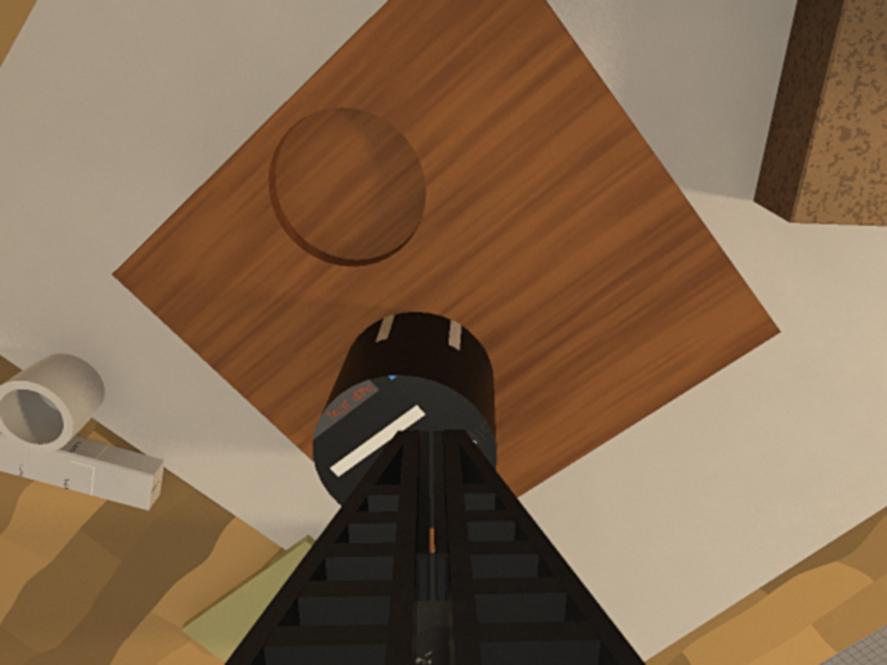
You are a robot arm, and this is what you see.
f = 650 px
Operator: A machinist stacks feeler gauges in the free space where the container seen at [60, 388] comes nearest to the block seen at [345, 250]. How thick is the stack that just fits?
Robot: ~3.3 inches
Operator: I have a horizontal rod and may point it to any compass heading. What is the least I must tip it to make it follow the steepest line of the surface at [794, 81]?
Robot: ~90 deg
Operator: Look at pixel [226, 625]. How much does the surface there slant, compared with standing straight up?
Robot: ~90 deg
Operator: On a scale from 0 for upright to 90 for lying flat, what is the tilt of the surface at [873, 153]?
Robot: ~90 deg
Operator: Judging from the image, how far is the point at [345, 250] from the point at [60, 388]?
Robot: ~5.8 inches
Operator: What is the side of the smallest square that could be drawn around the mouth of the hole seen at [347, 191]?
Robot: ~1.7 inches
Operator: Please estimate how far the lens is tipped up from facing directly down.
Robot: ~24 deg
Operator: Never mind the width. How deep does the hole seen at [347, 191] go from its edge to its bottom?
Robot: ~0.3 inches
